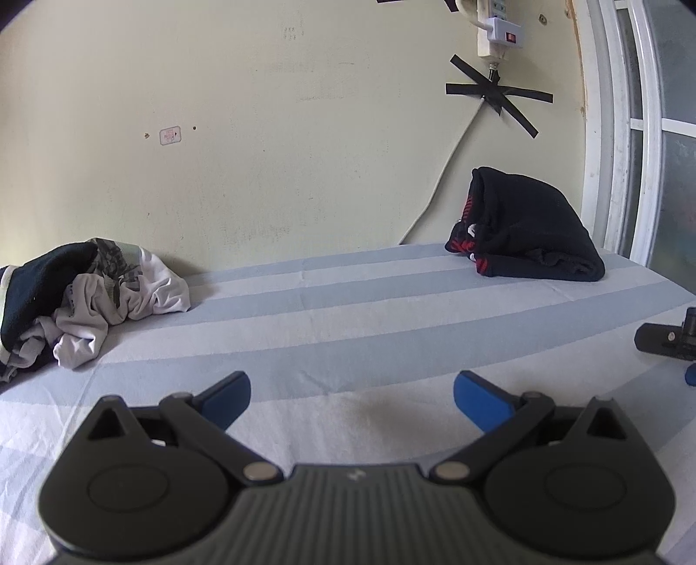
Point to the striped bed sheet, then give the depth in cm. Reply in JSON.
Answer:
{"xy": [348, 313], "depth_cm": 30.2}

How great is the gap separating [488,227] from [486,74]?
26.8cm

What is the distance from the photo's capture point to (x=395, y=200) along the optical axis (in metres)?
0.473

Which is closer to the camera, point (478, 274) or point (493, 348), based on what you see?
point (493, 348)

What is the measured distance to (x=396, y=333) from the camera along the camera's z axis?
0.265m

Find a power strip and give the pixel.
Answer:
(496, 31)

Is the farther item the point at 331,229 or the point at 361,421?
the point at 331,229

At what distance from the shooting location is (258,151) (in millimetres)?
402

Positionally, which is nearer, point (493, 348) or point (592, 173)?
point (493, 348)

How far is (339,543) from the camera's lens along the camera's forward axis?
0.041m

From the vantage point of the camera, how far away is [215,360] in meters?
0.242

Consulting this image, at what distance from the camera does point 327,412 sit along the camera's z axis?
0.190 meters

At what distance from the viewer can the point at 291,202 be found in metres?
0.444

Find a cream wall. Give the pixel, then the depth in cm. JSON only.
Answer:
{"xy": [260, 152], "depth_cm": 40.3}

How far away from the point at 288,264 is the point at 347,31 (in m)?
0.358

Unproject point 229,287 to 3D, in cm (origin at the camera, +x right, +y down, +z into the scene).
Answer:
(-15.9, -1.5, 38.7)

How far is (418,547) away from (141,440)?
65 mm

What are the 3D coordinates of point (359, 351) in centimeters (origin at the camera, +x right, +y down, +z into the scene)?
(0.3, 4.0, 24.6)

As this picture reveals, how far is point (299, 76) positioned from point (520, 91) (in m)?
0.368

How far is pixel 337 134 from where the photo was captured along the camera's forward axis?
413 mm
